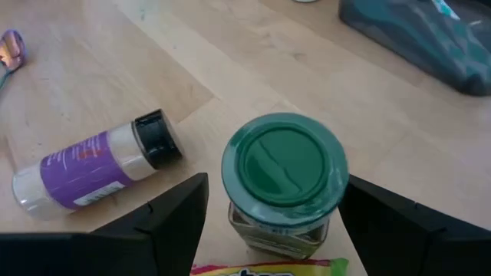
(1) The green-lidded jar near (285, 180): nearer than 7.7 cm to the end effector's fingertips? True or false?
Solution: True
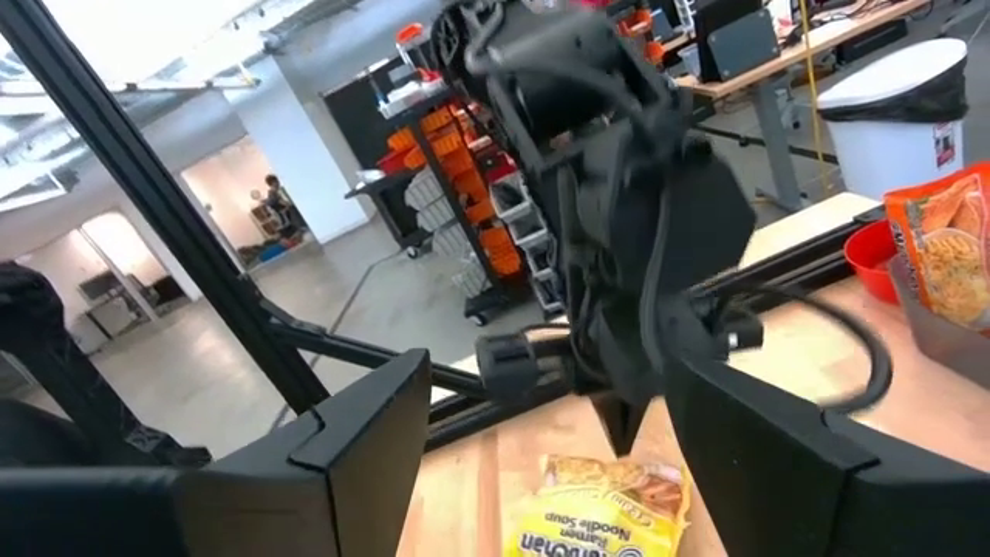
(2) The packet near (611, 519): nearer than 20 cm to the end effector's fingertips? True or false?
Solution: False
